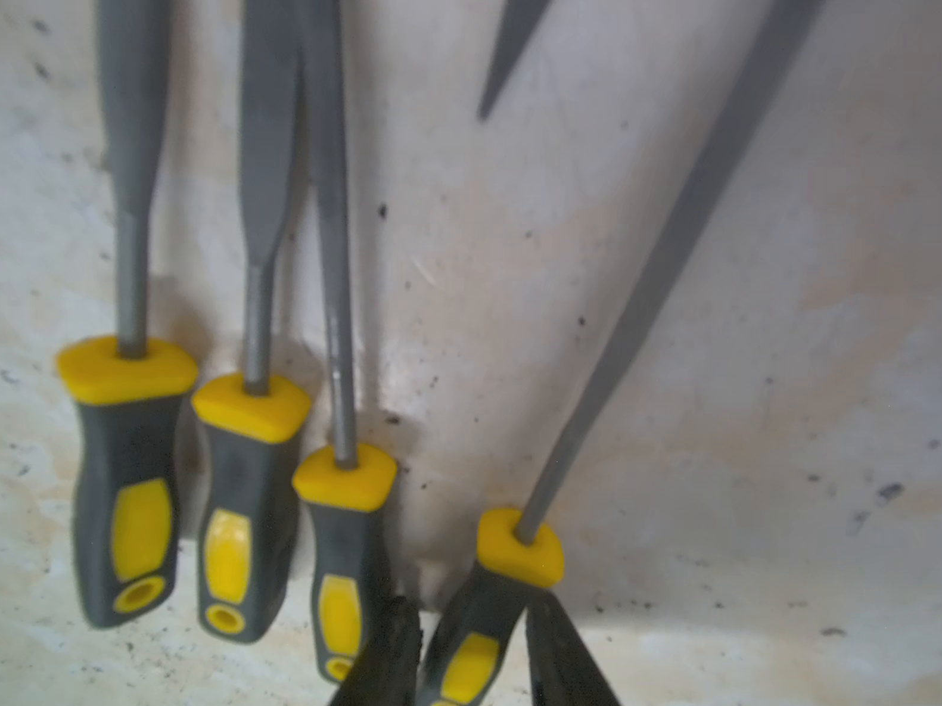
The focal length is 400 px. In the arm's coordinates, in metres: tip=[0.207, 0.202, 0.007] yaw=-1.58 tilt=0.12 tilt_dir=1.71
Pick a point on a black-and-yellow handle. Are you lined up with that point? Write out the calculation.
Black-and-yellow handle: pixel (247, 532)
Spot straight below the gripper: (478, 597)
Offset right in the image ≈ -0.039 m
Offset up in the image ≈ 0.033 m
Image right, in the arm's axes = (cos(yaw), sin(yaw)) = (cos(-1.58), sin(-1.58)) = (-0.009, -1.000)
Image up, in the arm's axes = (-sin(yaw), cos(yaw)) = (1.000, -0.009)
Move = offset right · image right + offset up · image up = -0.039 · (-0.009, -1.000) + 0.033 · (1.000, -0.009) = (0.033, 0.039) m
New position = tip + move = (0.207, 0.202) + (0.033, 0.039) = (0.240, 0.241) m
Length of the move = √(0.033² + 0.039²) = 0.051 m
Lined up (within 0.02 m)? 0.051 ≥ 0.02, so no
